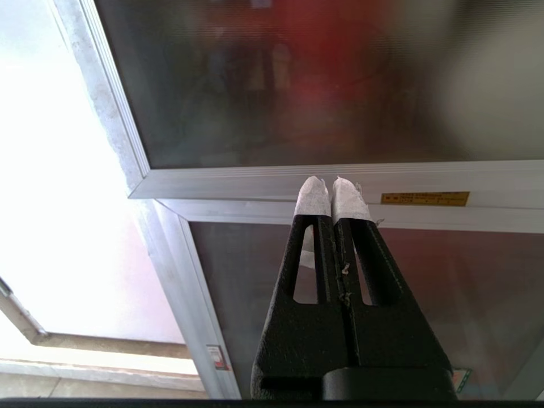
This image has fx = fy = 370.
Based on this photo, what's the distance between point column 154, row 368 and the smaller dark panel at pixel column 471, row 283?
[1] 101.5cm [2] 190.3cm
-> [1] 101.5cm
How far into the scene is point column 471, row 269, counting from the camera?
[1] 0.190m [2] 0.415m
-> [2] 0.415m
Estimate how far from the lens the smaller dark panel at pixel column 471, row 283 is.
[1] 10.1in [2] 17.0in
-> [2] 17.0in
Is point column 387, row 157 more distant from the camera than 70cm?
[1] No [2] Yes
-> [1] No
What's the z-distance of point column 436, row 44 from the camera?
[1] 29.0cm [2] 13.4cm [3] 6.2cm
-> [1] 29.0cm
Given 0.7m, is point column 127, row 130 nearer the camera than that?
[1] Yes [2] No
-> [1] Yes
